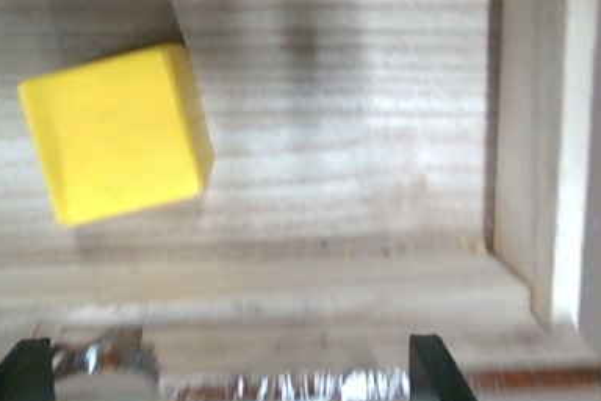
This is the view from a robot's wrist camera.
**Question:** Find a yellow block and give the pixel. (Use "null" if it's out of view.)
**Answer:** x=115, y=135

